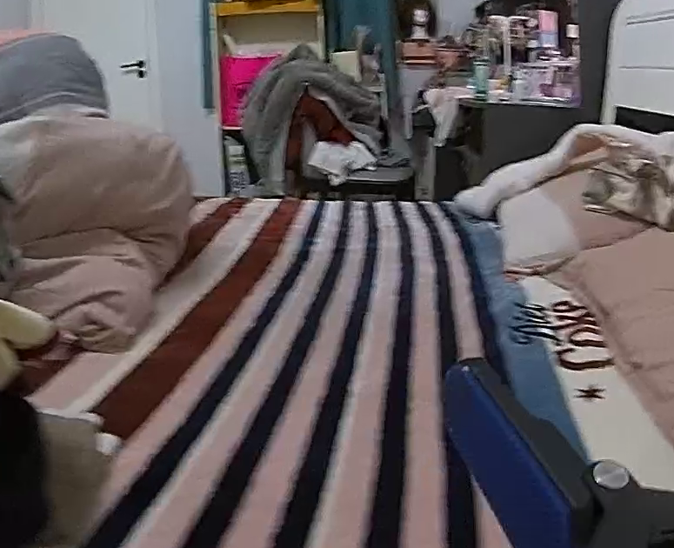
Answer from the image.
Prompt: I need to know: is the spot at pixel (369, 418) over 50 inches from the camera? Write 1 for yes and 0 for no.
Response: 0

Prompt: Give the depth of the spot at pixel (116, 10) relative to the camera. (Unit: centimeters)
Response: I'd say 286.8 centimeters.

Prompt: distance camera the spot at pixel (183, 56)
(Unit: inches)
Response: 116.5 inches.

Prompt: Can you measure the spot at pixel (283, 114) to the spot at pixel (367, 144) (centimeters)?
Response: Estimated: 38.4 centimeters.

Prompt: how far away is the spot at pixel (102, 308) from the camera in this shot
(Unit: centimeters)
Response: Its depth is about 66.8 centimeters.

